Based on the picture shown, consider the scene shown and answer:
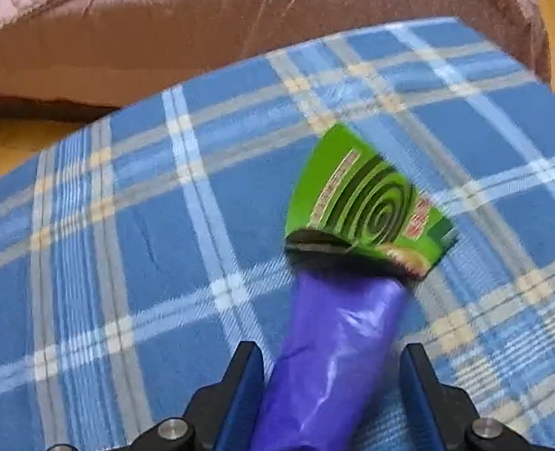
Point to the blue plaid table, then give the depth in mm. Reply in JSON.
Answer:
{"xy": [81, 276], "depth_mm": 162}

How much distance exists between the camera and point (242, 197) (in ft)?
0.564

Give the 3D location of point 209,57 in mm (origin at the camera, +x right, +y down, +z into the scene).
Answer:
(-148, -344, 773)

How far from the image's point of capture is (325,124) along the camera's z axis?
19.0 cm

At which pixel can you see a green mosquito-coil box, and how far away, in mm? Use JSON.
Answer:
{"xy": [368, 211], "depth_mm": 148}

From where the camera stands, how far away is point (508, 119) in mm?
180

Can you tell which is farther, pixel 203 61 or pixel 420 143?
pixel 203 61

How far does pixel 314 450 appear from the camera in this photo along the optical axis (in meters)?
0.092

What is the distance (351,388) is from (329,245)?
5.1cm

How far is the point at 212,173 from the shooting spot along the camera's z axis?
0.602ft

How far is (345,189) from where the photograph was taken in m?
0.151

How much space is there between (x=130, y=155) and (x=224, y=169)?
0.058m

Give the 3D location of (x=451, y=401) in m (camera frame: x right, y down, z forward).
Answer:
(0.040, 0.041, 0.081)

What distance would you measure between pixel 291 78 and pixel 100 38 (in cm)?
82.4

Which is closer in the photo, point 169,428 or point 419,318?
point 169,428

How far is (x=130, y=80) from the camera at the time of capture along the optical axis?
0.898 meters

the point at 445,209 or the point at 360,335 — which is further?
the point at 445,209

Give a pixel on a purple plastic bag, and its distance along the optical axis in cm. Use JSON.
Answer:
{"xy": [329, 393], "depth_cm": 10.1}

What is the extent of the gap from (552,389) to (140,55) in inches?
36.95

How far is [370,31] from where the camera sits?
24.3cm
